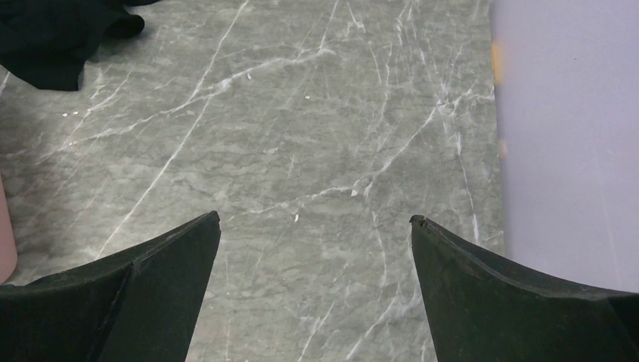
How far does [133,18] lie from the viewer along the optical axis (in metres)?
0.377

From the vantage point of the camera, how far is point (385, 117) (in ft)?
1.396

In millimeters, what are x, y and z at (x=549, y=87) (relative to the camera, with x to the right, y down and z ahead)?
(265, -108, 383)

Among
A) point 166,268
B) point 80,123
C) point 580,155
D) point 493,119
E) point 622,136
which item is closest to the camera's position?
point 166,268

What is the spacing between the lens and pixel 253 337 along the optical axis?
1.081 feet

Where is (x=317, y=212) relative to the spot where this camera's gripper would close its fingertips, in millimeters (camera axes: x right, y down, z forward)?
(-3, 19, 227)

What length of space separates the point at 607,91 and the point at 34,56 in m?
0.585

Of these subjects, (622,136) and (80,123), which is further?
(80,123)

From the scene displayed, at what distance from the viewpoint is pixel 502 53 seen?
1.582ft

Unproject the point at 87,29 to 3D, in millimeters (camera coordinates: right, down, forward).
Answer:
(-261, -164, 354)

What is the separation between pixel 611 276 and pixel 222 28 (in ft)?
1.624

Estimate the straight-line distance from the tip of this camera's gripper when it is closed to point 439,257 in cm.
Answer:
6.0

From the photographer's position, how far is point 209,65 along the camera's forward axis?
0.404m

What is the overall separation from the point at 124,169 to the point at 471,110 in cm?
44.0

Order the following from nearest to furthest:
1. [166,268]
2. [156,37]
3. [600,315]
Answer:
[600,315] → [166,268] → [156,37]

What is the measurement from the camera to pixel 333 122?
411mm

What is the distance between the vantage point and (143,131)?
1.208 ft

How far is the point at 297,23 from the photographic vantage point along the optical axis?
44.3 cm

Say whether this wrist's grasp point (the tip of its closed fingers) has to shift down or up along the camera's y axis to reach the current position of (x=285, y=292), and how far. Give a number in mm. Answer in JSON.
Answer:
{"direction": "down", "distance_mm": 102}

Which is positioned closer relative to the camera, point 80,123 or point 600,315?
point 600,315

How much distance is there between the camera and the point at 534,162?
392 millimetres

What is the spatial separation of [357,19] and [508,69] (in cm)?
22.7

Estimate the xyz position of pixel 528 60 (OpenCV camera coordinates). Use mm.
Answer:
(268, -157, 427)

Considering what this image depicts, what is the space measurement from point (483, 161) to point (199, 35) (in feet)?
1.323

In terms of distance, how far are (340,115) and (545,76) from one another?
0.825 ft

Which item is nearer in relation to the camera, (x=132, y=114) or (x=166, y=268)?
(x=166, y=268)

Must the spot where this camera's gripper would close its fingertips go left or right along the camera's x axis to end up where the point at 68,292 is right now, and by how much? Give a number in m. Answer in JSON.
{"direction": "left", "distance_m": 0.045}
